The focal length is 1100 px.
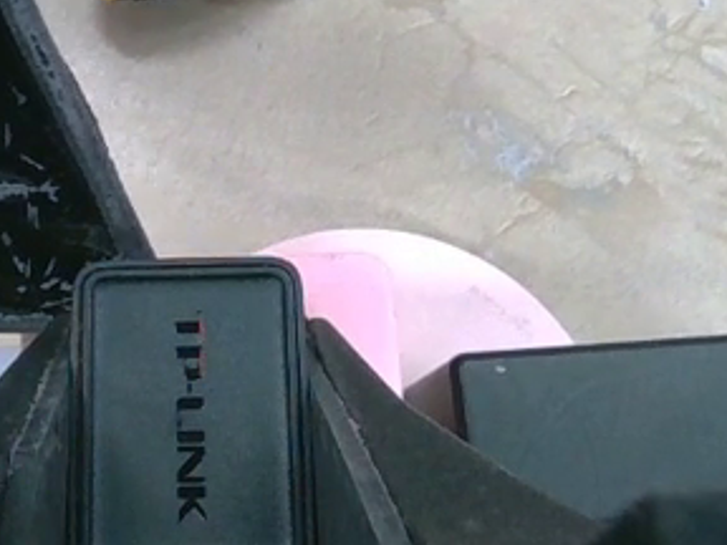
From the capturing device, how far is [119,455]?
4.55 inches

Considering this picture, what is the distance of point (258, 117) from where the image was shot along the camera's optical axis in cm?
27.5

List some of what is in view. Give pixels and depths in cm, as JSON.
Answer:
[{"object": "black TP-LINK plug", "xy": [188, 412], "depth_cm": 11.7}]

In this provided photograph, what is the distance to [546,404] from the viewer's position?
18.1 centimetres

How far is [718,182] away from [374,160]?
0.085m

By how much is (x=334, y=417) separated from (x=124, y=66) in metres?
0.187

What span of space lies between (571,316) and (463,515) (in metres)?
0.192

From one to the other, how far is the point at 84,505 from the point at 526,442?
0.085m

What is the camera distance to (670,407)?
182 mm

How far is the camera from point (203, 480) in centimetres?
11.6

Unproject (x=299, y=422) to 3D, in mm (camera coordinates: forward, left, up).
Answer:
(118, 7, -16)

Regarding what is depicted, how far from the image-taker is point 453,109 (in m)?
0.283

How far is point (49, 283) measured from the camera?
0.482 ft

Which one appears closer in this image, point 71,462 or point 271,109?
point 71,462

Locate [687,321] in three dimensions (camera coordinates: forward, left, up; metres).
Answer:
(0.275, -0.075, -0.011)

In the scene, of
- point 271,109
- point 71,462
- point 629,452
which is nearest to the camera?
point 71,462

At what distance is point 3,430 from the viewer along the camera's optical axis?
10.0 centimetres
